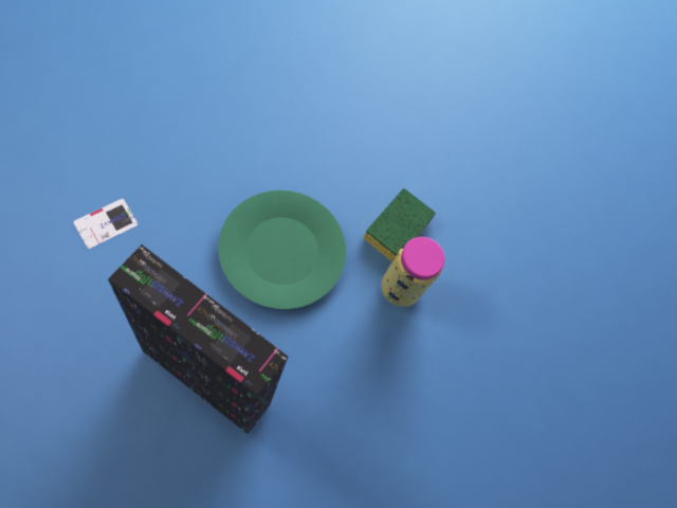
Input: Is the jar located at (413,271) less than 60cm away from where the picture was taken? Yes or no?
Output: No
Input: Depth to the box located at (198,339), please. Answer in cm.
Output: It's 71.7cm away.
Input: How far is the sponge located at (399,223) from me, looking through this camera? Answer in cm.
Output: Maybe 114.2cm.
